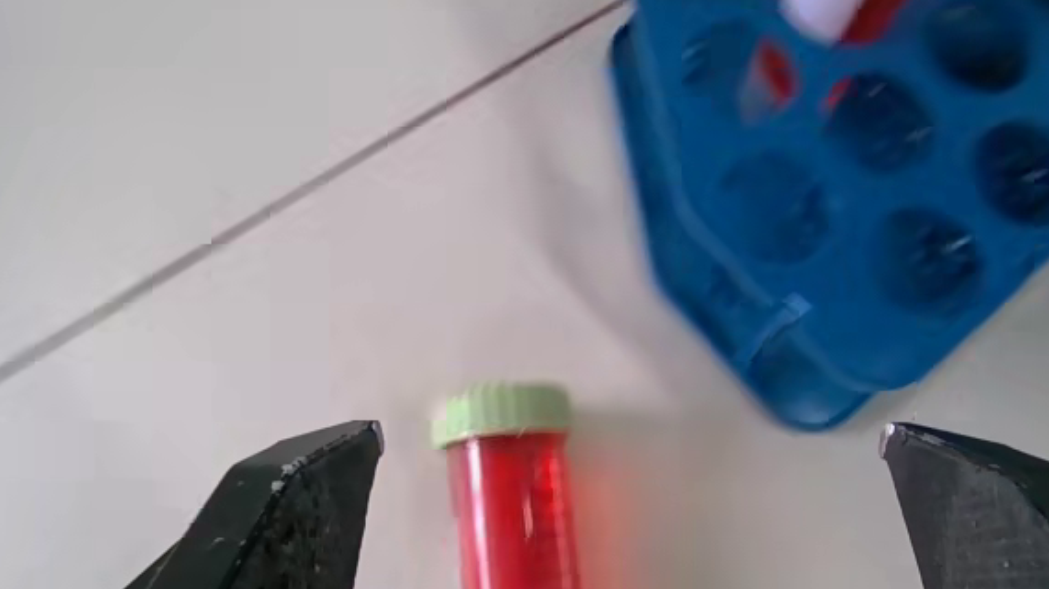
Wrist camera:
Query: Turned upside down by a half turn, would the image show the blue rack located at (840, 230) in its right half?
Result: no
Query: If a pan meant to centre the blue rack located at (840, 230) went the right way but far too far, which edge of the view would the blue rack located at (840, 230) drift toward, right or left?
Result: left
